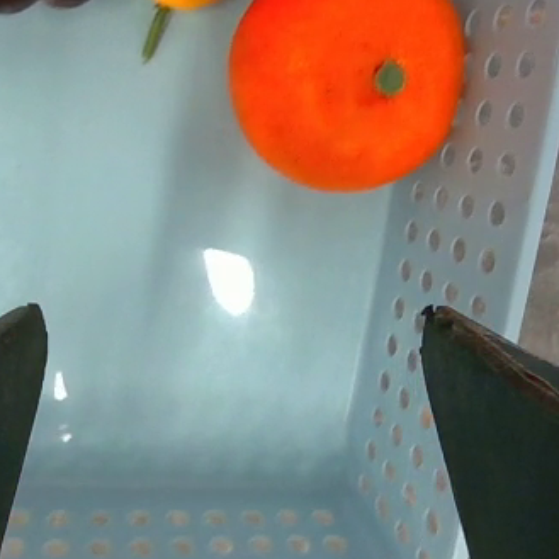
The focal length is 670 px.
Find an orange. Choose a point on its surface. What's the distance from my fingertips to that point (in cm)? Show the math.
Where the fingertips would meet: at (231, 315), depth: about 14.9 cm
Orange: at (347, 55), depth: about 19.4 cm
Forward = object depth - fingertip depth = 19.4 - 14.9 = 4.5 cm
Right of the fingertips: about 3.3 cm
Down from the fingertips: about -7.1 cm
Straight-line distance = sqrt(forward^2 + right^2 + down^2) = sqrt(4.5^2 + 3.3^2 + (-7.1)^2) = 9.0 cm
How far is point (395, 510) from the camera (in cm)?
24.6
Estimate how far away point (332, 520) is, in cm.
26.4
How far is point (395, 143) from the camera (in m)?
0.202
